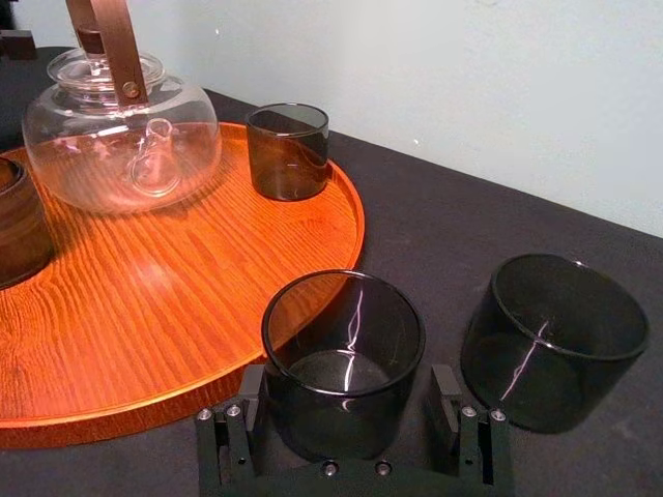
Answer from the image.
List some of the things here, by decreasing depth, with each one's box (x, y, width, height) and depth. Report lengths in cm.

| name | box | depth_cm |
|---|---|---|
| clear glass teapot | [23, 0, 198, 212] | 27.9 |
| orange wooden tray | [0, 123, 365, 324] | 23.2 |

